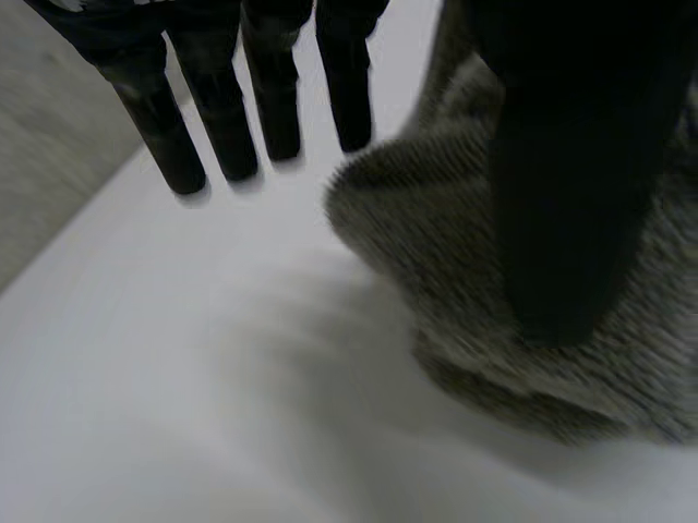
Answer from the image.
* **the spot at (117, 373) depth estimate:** 13.1 inches
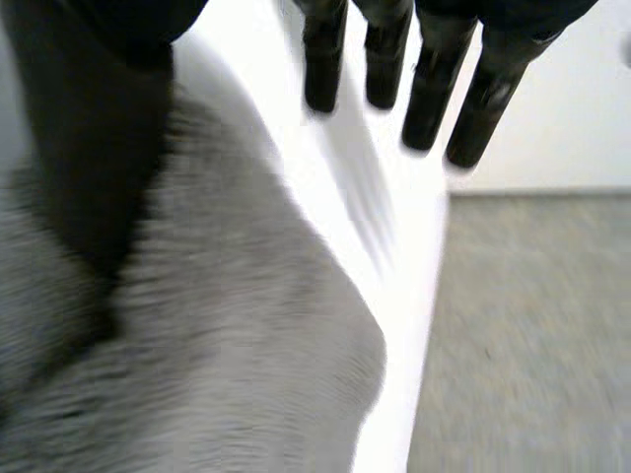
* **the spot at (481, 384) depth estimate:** 24.4 inches
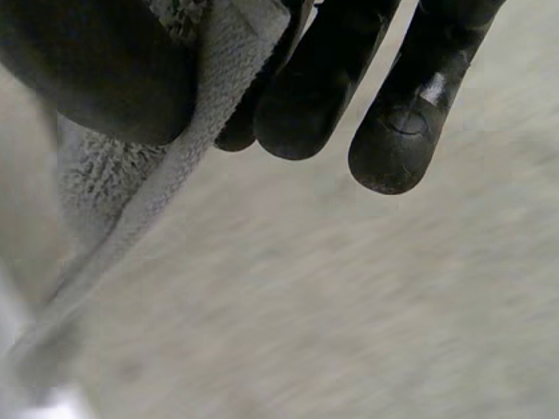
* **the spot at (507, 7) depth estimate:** 22.9 inches
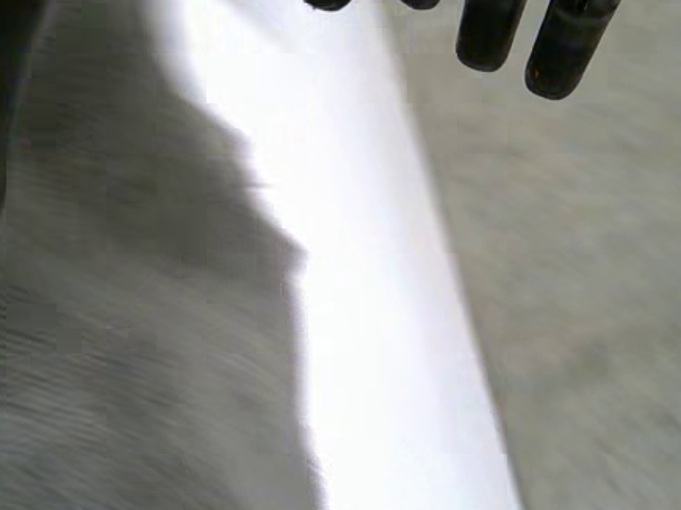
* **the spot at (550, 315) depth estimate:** 25.3 inches
